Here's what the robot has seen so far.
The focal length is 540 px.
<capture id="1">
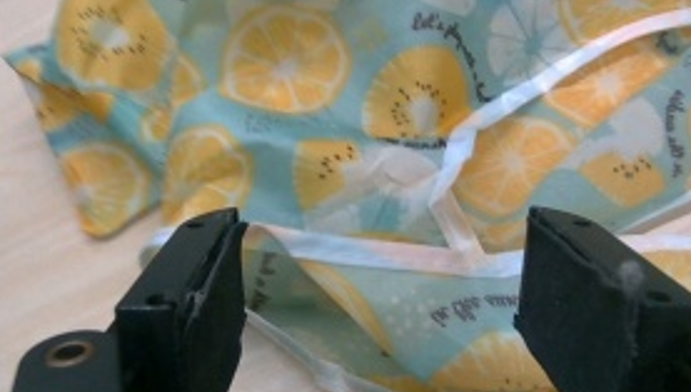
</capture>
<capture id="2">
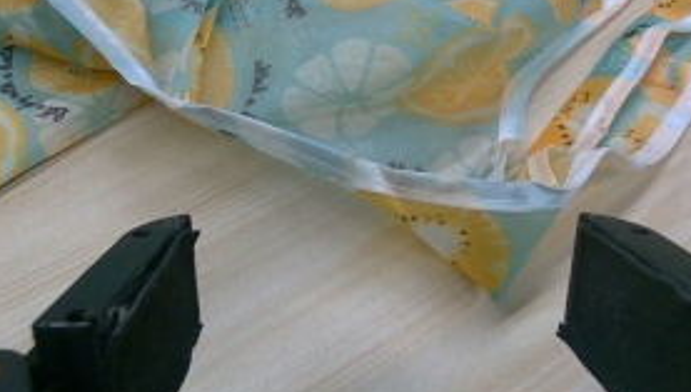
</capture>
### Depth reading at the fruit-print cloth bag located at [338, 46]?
Close to 17.4cm.

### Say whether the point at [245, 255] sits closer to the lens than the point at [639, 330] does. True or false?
False

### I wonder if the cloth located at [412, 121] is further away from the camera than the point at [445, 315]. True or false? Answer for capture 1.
True

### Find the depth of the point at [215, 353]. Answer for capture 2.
About 14.6cm from the camera.

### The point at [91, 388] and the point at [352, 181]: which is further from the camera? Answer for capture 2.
That's the point at [352, 181].

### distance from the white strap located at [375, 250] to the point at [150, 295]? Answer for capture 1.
I get 10.5cm.

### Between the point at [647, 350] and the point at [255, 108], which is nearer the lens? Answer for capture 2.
The nearer one is the point at [647, 350].

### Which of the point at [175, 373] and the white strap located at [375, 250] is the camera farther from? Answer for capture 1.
The white strap located at [375, 250] is further away.

